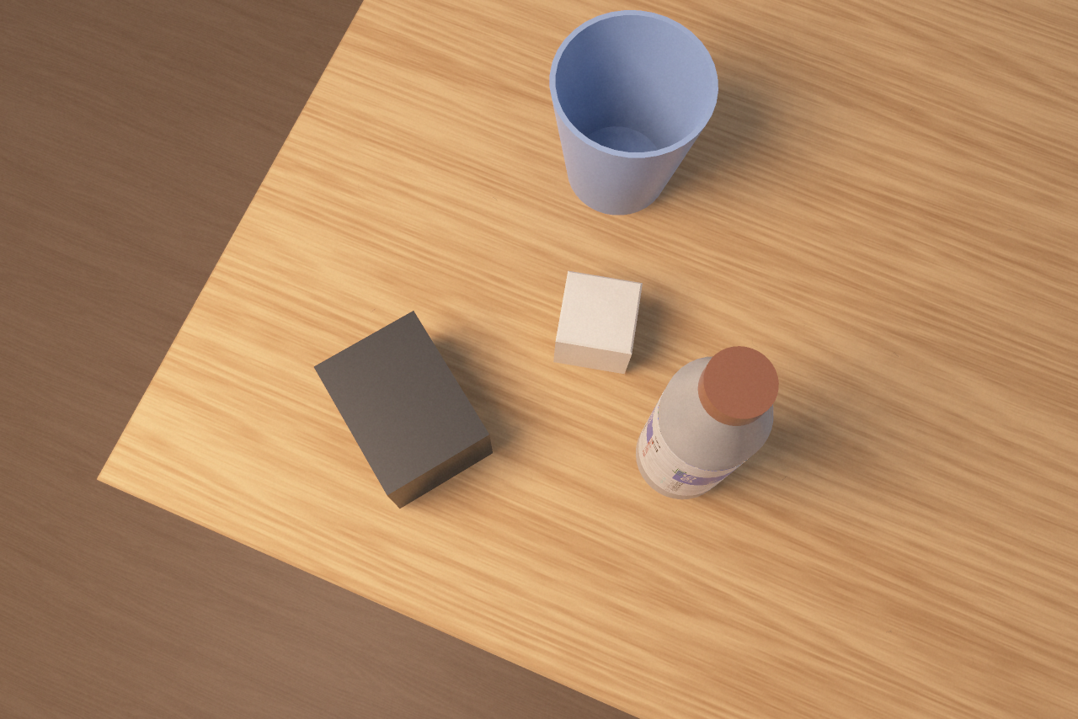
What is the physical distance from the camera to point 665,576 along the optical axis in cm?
50.4

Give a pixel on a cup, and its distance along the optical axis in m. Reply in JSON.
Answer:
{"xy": [629, 105], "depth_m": 0.558}

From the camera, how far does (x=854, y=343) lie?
54.3 cm

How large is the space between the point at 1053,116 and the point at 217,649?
1024 millimetres

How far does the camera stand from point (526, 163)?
0.572 metres

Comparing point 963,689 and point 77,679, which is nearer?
point 963,689

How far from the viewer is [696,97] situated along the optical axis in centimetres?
50.6

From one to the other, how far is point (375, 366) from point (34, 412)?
927 mm

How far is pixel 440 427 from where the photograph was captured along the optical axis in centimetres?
47.5

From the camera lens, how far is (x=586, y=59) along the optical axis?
51.3cm

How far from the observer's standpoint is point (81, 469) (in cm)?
119.5

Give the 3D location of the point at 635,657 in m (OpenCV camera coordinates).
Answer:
(0.050, 0.155, 0.492)

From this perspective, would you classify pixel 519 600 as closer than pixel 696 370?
No

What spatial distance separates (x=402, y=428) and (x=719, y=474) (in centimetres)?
15.8

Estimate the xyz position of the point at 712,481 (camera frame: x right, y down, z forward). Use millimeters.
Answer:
(84, 59, 459)

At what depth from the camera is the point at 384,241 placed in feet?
1.826

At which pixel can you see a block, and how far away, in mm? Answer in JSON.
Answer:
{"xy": [405, 409], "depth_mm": 477}

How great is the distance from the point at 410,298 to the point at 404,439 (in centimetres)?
10.6

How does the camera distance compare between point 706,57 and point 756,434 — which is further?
point 706,57
